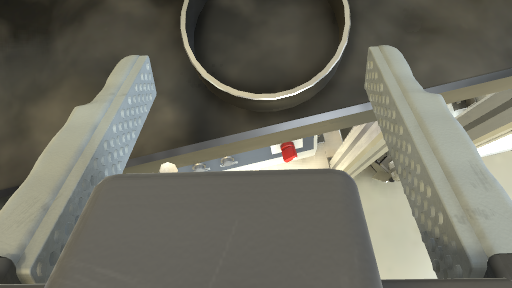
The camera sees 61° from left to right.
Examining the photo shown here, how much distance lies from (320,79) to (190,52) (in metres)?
0.06

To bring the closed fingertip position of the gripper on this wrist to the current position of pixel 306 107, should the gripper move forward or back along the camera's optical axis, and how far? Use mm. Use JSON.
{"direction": "forward", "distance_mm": 43}

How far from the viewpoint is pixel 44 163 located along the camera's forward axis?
0.357ft

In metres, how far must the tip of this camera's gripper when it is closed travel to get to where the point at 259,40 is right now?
0.06

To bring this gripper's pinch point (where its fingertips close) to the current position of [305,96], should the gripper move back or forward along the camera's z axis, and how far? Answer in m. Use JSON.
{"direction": "forward", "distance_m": 0.035}

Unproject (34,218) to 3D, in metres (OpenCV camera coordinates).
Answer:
(-0.047, 0.016, 0.092)

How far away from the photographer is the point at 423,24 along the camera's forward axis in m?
0.21

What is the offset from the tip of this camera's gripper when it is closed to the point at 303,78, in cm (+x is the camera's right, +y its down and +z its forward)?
(2.2, -0.4, 4.6)

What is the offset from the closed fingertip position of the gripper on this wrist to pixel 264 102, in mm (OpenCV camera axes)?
(3, 9, 29)

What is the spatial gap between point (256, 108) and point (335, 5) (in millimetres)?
64

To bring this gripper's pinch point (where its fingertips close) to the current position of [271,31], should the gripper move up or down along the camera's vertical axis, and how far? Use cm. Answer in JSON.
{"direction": "up", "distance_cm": 2.8}

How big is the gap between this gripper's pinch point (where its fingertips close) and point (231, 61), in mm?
53

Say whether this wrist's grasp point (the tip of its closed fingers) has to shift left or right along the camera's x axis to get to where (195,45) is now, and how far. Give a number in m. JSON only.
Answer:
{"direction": "left", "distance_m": 0.031}

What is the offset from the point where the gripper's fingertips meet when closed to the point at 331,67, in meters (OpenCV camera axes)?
(0.032, -0.006, 0.025)

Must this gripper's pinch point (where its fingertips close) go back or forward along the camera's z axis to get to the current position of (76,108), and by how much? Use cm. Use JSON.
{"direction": "back", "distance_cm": 3.5}

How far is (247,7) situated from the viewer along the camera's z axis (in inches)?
8.72

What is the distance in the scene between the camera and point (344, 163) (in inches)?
25.37

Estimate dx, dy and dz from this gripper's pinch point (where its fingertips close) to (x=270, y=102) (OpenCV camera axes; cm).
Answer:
(0.6, 0.9, 2.9)

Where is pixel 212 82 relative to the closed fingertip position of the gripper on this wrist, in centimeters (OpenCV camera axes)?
(-2.0, 0.1, 2.7)
